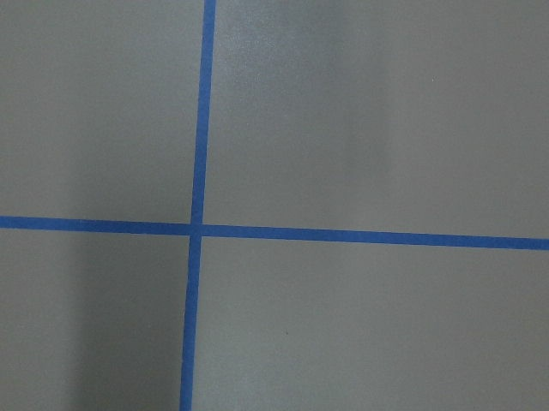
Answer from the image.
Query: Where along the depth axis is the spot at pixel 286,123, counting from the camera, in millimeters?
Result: 346
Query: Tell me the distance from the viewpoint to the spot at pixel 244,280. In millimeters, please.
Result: 336
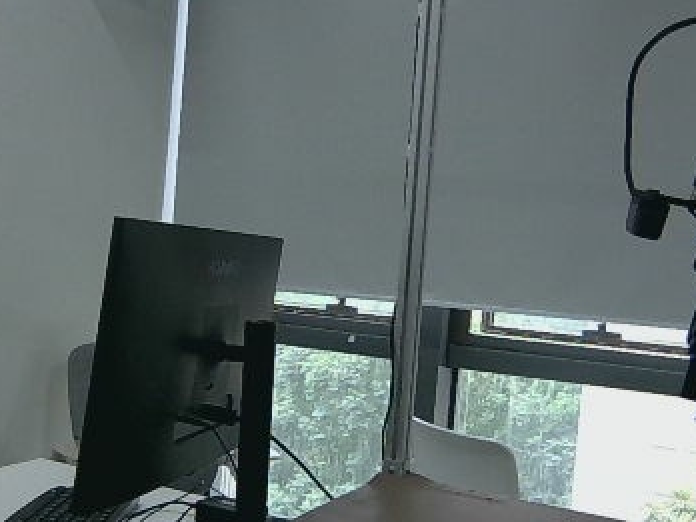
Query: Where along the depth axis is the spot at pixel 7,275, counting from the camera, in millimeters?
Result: 2274
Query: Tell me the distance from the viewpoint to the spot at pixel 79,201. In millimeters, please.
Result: 2496
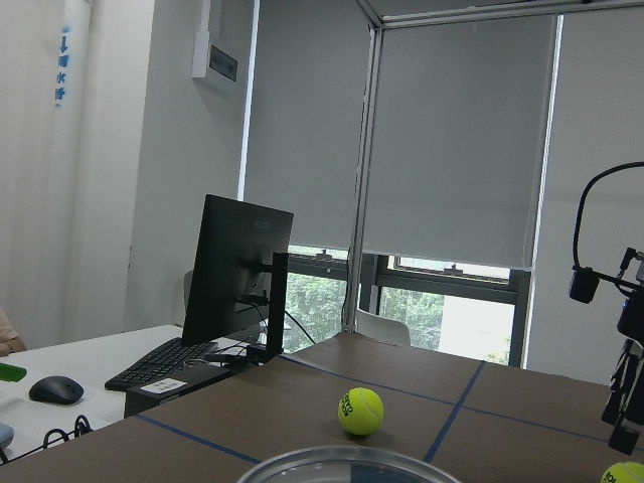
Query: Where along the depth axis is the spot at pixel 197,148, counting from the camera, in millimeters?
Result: 2507
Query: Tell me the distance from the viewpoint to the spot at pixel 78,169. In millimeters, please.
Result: 2277
